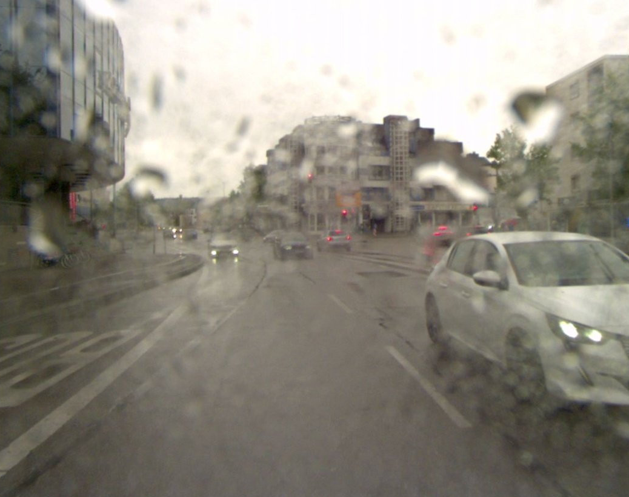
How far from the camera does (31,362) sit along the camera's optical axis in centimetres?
774

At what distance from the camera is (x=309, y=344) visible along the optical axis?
26.9ft

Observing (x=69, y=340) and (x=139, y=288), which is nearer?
(x=69, y=340)

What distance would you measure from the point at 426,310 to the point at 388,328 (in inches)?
71.8

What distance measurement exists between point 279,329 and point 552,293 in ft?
16.4

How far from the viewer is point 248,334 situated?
915 cm

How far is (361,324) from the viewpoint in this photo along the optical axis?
31.0 ft

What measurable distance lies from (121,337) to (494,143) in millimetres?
39436

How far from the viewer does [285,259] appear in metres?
29.1

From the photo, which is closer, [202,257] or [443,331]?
[443,331]

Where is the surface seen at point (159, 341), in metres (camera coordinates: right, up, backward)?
(-2.41, -1.46, -8.87)

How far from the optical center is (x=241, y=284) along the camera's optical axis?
17.4 metres

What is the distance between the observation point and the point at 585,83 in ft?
150

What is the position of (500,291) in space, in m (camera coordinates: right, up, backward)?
(1.93, -0.44, -5.62)

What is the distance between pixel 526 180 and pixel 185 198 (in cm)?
5084

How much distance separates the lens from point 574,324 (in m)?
4.81

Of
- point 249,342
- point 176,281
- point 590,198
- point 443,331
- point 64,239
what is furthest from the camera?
point 590,198

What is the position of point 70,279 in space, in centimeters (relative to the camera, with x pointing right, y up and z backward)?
(-883, -109, -2059)

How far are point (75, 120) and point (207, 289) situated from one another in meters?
9.86

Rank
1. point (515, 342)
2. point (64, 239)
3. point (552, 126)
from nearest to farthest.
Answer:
point (515, 342) < point (64, 239) < point (552, 126)

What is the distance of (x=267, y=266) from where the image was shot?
24.6 metres

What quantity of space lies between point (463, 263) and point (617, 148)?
88.4ft

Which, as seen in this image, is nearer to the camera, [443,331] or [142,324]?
[443,331]
